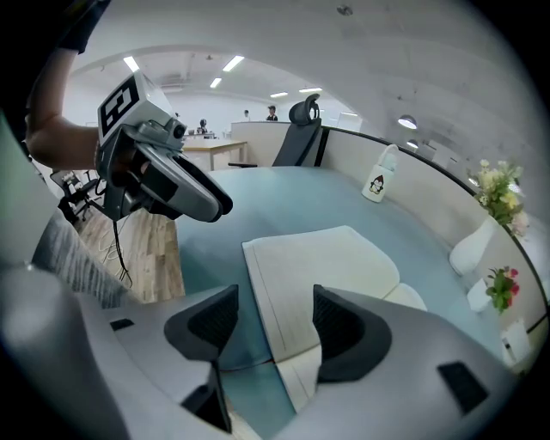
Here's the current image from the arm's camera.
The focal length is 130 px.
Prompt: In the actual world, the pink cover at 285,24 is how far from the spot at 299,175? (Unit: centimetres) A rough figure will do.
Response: Not in frame.

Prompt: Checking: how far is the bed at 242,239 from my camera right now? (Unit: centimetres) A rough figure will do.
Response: Can't see any bed.

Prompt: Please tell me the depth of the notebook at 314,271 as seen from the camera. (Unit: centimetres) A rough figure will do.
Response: ~16 centimeters.

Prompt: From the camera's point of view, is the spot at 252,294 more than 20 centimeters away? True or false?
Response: False.

